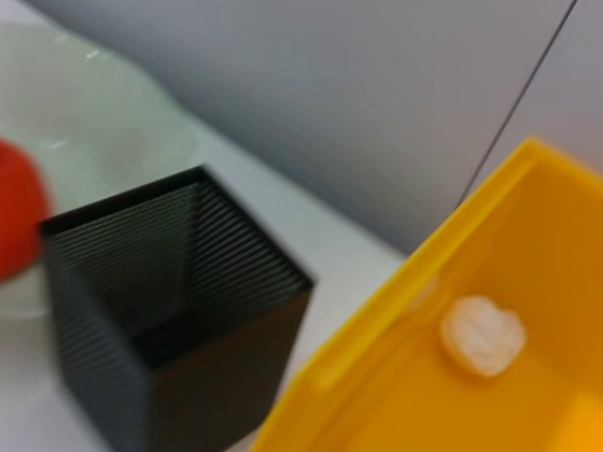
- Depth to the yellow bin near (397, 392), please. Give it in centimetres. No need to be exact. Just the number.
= 33
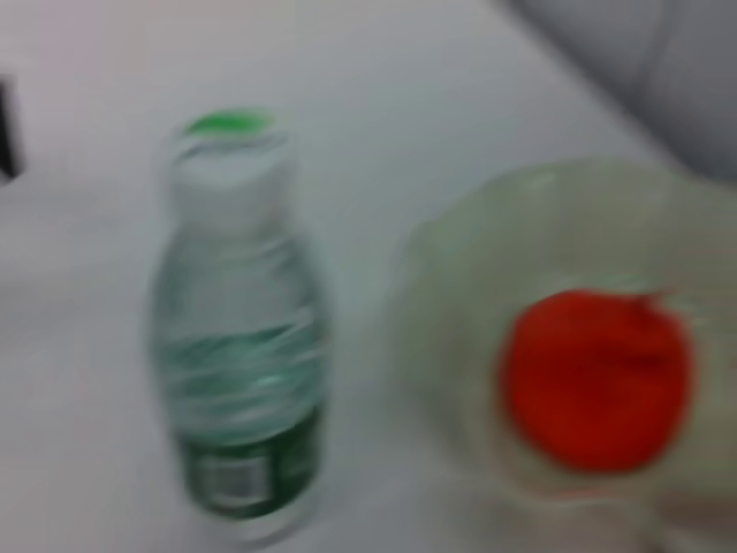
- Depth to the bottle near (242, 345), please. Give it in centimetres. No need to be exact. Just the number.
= 20
